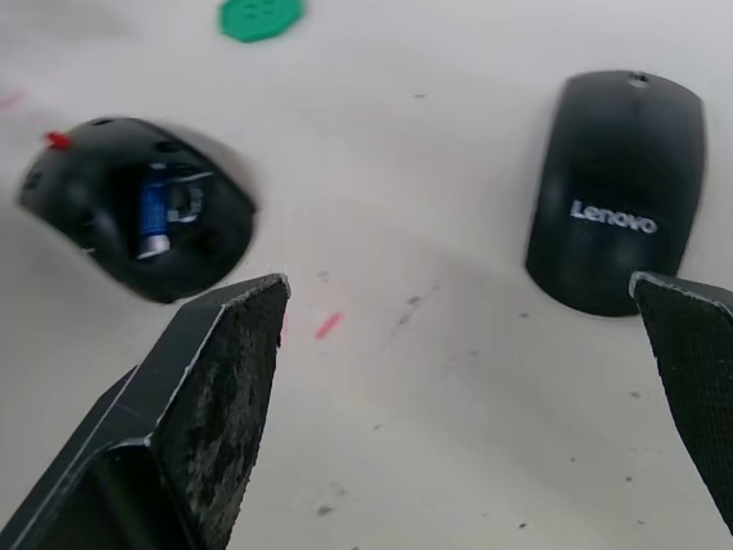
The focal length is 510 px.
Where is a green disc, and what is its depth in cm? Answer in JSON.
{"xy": [261, 10], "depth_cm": 26.9}
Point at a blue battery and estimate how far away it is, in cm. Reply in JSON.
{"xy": [152, 229], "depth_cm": 19.2}
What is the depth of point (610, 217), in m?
0.169
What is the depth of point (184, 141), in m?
0.217
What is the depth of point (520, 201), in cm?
20.1
